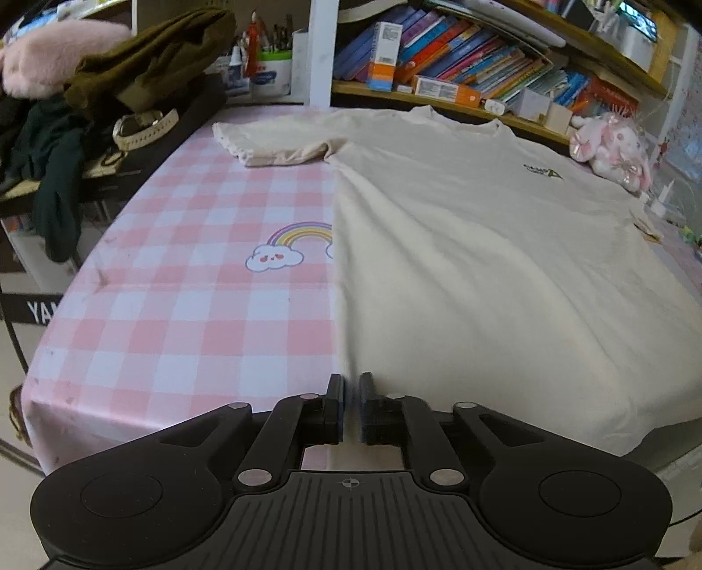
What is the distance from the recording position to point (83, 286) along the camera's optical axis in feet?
0.646

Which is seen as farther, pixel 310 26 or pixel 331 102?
pixel 331 102

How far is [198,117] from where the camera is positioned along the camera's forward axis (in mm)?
426

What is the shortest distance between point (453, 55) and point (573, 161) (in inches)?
14.55

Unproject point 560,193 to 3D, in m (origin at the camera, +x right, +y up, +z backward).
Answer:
(0.319, 0.168, -0.409)

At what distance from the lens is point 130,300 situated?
195mm

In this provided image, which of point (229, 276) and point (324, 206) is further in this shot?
point (324, 206)

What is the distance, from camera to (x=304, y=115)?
19.14 inches

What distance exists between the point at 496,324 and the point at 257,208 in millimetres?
223

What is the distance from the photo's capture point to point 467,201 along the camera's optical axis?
0.331 m

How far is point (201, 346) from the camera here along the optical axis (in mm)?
180

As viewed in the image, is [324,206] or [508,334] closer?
[508,334]

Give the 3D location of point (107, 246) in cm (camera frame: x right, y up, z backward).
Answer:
(-22.0, 5.0, -23.0)

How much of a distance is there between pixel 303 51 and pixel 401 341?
24.63 inches

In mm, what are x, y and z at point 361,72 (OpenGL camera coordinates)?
(18, 482, -562)

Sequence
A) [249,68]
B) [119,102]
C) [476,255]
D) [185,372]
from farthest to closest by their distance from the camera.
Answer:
[249,68] > [119,102] > [476,255] > [185,372]

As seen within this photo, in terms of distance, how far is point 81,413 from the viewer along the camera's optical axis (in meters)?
0.136

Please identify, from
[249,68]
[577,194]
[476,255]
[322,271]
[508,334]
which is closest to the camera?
[508,334]

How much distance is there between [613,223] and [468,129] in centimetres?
31.3

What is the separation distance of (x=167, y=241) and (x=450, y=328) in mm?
231

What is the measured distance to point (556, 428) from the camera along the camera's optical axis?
0.163m

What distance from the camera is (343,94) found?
1.833 feet

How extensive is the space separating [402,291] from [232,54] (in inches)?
28.52
